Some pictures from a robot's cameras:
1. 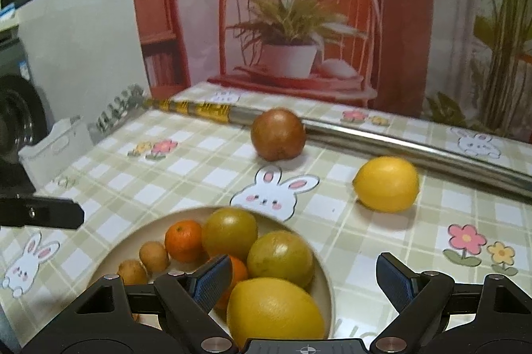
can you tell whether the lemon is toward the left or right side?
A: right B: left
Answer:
A: right
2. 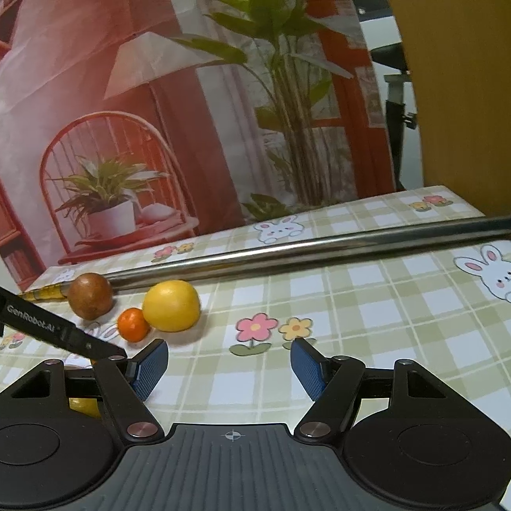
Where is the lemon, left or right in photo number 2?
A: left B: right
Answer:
A: left
